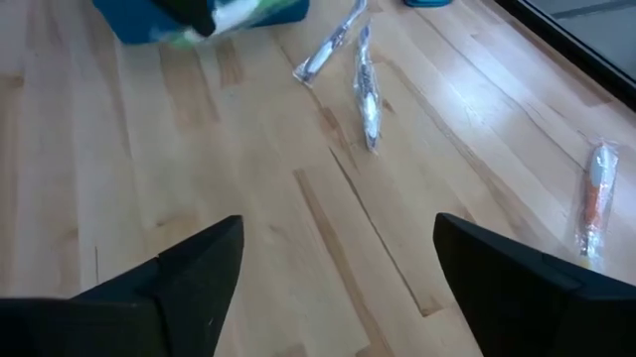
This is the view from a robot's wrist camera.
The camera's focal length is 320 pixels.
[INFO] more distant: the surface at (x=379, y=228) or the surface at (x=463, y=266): The surface at (x=379, y=228).
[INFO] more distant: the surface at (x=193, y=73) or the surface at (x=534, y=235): The surface at (x=193, y=73).
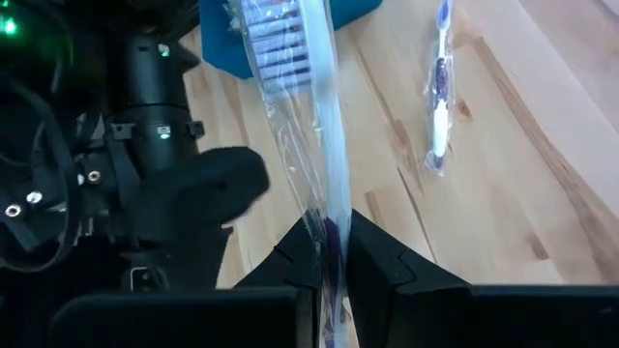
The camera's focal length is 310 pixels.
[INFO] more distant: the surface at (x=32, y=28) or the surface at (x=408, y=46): The surface at (x=408, y=46).
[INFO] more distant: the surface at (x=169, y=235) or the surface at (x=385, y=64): The surface at (x=385, y=64).
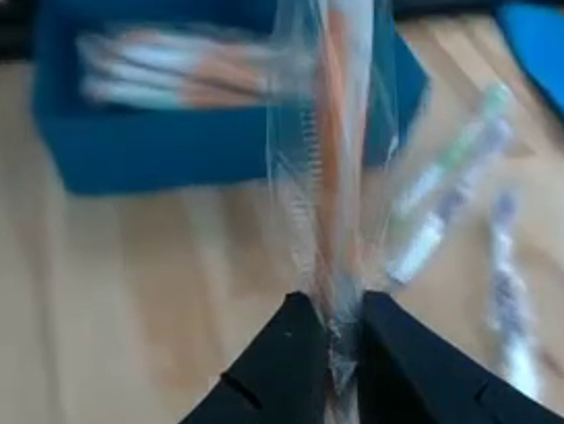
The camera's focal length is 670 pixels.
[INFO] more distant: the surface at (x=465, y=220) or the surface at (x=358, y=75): The surface at (x=465, y=220).
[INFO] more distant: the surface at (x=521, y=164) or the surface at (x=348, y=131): The surface at (x=521, y=164).
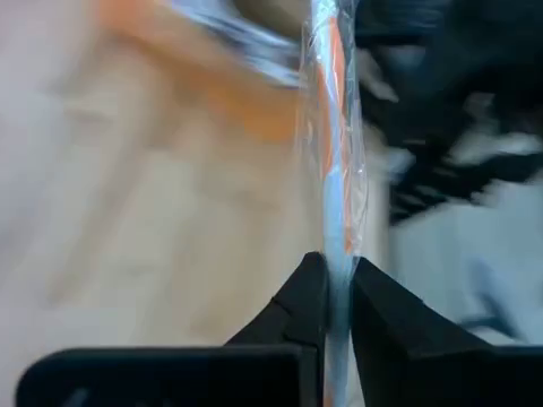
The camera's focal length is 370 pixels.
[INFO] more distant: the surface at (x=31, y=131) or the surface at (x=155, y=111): The surface at (x=155, y=111).
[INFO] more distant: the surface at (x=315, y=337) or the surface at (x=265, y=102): The surface at (x=265, y=102).
